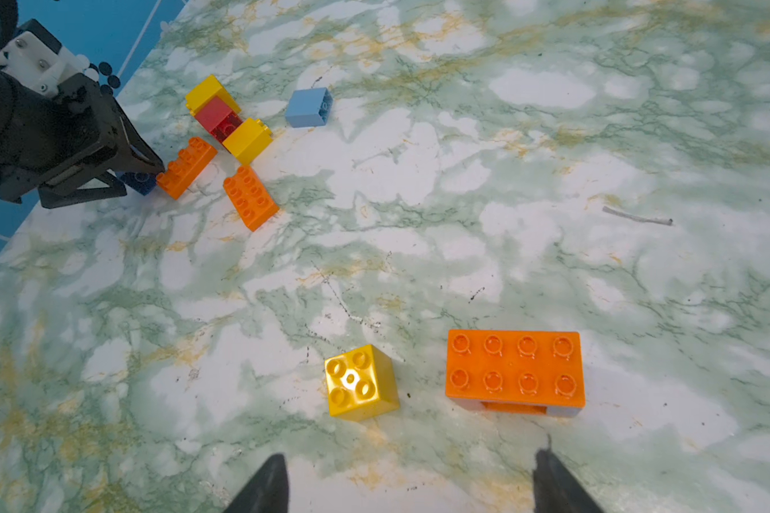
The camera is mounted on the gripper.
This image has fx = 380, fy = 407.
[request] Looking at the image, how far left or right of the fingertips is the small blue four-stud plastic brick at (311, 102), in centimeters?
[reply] Left by 9.4 centimeters
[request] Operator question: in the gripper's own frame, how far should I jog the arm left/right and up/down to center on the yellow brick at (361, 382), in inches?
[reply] Left by 1.1 inches, down by 2.9 inches
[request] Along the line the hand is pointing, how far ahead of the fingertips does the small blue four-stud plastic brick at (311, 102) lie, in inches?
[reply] Approx. 13.2 inches
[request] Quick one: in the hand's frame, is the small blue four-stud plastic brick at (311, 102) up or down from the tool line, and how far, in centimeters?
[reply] Up by 4.7 centimeters
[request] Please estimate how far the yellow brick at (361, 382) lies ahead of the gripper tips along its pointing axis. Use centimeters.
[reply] Approx. 10.8 centimeters
